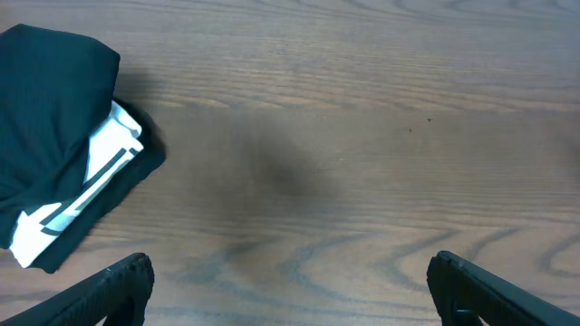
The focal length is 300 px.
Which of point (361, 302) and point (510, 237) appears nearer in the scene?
point (361, 302)

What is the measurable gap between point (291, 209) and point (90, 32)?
0.42 meters

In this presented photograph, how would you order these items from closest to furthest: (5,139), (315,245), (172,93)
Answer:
(5,139), (315,245), (172,93)

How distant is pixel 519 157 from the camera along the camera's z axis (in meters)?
0.41

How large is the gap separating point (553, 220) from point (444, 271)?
1.331 feet

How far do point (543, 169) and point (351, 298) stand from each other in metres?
0.33

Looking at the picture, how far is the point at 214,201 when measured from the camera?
346 mm

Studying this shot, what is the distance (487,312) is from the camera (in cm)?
6.9

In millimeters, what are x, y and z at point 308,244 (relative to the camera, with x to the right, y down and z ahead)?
(18, 91, 334)

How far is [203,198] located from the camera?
1.138 ft

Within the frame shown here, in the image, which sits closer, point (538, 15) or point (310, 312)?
point (310, 312)

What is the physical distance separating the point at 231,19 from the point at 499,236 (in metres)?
0.50

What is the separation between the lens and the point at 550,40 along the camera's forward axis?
527 millimetres

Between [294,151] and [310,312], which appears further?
[294,151]

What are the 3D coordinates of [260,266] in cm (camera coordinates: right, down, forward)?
(-3.5, 11.2, 31.8)

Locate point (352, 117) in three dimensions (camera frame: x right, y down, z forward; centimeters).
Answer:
(8.4, -6.6, 41.7)

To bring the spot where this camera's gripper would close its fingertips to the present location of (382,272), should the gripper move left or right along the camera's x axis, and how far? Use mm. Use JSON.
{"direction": "right", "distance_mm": 101}

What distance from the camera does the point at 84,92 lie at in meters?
0.26

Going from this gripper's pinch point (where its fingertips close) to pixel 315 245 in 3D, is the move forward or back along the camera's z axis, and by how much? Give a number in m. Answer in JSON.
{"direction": "forward", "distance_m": 0.238}

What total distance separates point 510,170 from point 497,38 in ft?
0.88

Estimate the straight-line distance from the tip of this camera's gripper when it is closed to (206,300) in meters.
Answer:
0.25

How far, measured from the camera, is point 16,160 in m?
0.24

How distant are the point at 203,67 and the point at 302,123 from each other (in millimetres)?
173

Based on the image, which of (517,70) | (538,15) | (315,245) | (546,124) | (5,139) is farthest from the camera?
(538,15)

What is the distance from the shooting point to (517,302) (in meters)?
0.07

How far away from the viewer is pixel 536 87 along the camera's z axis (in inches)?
18.65

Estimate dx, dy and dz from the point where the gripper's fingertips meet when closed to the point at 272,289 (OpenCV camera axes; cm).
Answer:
(-2.1, 9.9, 21.4)
